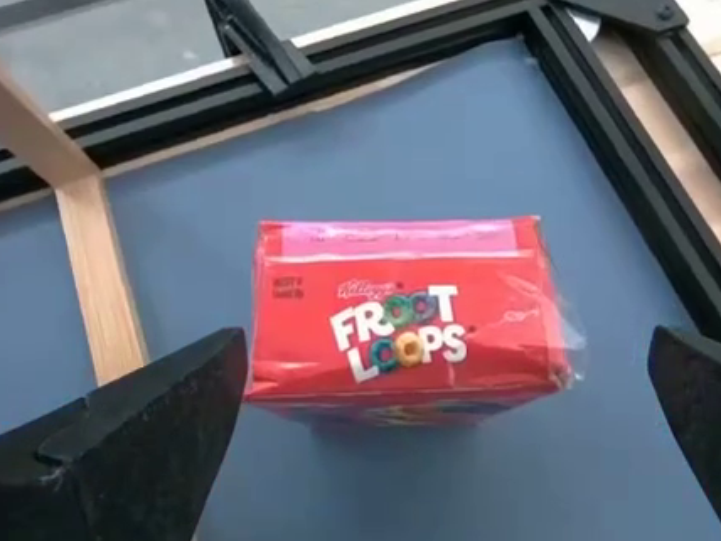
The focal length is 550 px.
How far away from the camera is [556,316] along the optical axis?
0.121 meters

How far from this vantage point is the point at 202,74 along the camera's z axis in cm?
28.4

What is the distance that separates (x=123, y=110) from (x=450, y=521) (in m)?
0.245

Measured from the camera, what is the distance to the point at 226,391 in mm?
100

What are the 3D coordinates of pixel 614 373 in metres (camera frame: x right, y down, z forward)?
(0.111, 0.045, 0.233)

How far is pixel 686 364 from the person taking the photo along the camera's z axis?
9.0 cm

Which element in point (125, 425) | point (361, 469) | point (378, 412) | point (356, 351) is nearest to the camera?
point (125, 425)

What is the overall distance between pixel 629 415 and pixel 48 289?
0.881 feet

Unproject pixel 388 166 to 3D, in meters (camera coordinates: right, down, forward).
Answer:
(0.014, -0.052, 0.275)

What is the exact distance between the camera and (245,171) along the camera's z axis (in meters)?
0.280

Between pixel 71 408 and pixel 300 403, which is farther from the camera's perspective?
pixel 300 403

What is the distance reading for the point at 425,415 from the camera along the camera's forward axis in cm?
17.1

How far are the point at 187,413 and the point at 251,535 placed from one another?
0.528 feet

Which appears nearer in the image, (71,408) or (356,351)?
(71,408)

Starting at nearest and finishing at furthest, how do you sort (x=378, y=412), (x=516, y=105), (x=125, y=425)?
(x=125, y=425), (x=378, y=412), (x=516, y=105)

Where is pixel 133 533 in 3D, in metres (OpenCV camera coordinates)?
(-0.029, 0.034, 0.074)

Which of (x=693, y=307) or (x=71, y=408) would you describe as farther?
(x=693, y=307)

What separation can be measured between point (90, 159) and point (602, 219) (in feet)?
0.814

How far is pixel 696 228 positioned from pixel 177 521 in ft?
0.801

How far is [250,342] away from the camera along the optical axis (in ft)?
0.818

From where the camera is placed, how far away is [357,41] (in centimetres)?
28.7

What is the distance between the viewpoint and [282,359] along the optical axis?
0.398 feet

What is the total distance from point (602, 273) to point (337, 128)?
15.0 centimetres
